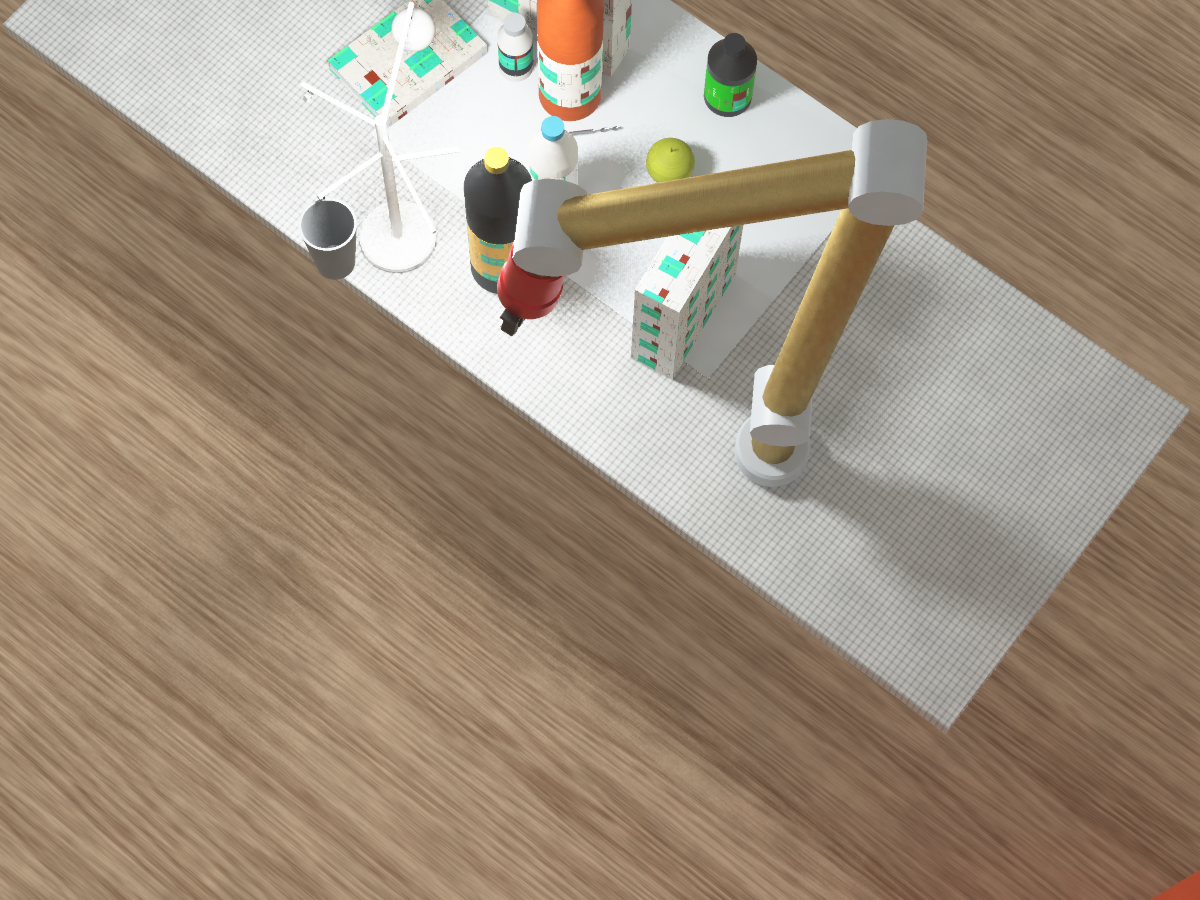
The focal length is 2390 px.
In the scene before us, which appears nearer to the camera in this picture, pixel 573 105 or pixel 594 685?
pixel 573 105

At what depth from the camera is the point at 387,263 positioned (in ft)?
10.60

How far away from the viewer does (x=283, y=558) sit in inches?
149.55

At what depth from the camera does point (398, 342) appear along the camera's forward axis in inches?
154.83

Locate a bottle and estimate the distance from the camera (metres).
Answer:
[515,48], 3.265 metres

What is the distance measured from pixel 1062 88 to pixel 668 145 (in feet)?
3.73

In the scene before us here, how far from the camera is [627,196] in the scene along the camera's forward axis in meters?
2.51

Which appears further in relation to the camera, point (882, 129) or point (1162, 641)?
point (1162, 641)

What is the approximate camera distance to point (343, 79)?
10.934 ft

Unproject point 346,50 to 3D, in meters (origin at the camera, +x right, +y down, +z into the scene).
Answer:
(-0.353, -0.556, 3.332)

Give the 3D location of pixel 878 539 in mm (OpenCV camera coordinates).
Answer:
(363, 117, 3116)

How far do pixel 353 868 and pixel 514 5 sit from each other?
4.307 ft

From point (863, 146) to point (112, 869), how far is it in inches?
72.76

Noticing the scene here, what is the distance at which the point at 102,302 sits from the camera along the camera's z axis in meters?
3.95

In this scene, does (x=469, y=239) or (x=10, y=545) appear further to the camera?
(x=10, y=545)

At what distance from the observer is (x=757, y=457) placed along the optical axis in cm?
311.6

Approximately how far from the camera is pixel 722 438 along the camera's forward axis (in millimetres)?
3163

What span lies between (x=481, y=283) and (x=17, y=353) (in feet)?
3.47
